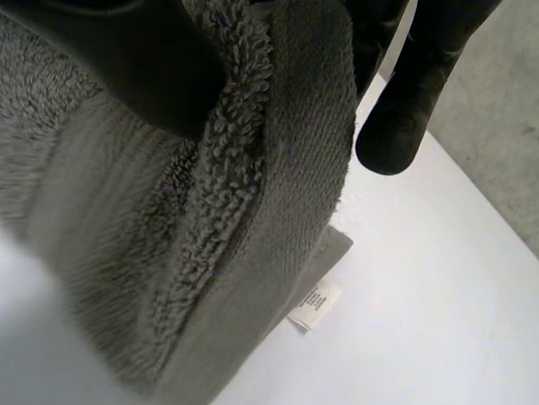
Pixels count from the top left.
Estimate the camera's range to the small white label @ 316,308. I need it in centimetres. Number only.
26.5
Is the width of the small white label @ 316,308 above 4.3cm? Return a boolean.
False
